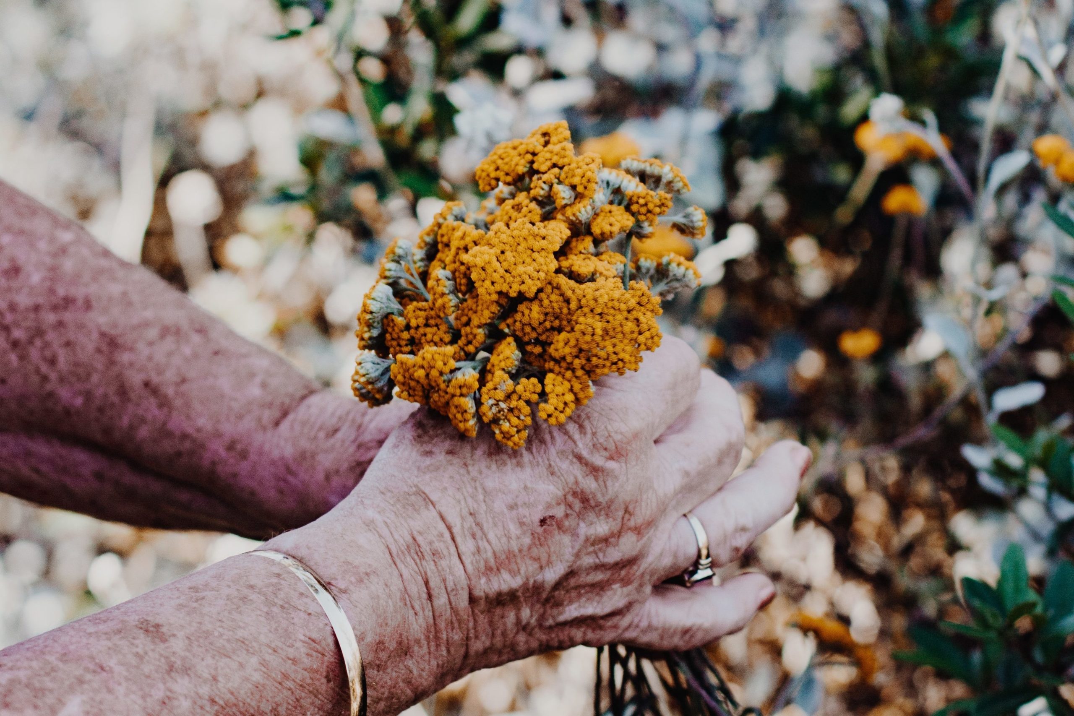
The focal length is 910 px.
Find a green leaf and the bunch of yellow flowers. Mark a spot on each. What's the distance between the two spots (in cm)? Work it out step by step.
Green leaf: at (940, 655), depth ≈ 33.9 cm
Bunch of yellow flowers: at (526, 290), depth ≈ 22.2 cm
Offset in the image plane ≈ 19.9 cm
Depth offset = 33.9 − 22.2 = 11.7 cm
Straight-line distance = √(offset in the image plane² + depth offset²) = √(19.9² + 11.7²) = 23.1 cm
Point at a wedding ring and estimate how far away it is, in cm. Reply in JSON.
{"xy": [701, 555], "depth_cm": 27.3}
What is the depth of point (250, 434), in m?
0.301
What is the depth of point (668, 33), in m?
0.479
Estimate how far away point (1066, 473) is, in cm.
30.8
